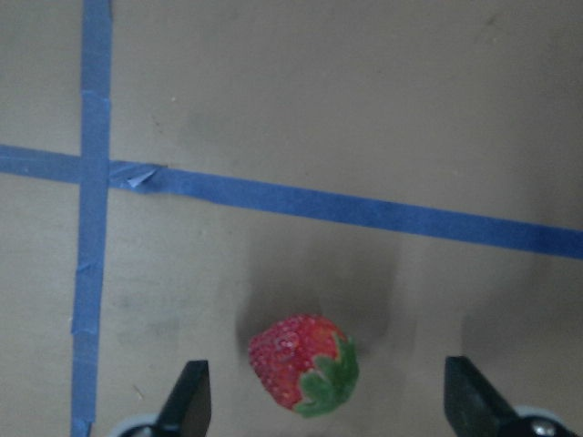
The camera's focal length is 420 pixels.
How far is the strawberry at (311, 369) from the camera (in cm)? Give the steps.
Physical span ≈ 3.3 cm
Endpoints: (281, 320), (336, 408)
Span in pixels = √((336 − 281)² + (408 − 320)²) = 104 px
Distance from the camera = focal length × physical span ÷ span in pixels = 420 × 3.3 ÷ 104 = 13.3 cm
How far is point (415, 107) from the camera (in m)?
0.137
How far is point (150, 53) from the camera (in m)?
0.138
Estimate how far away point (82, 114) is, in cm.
14.3
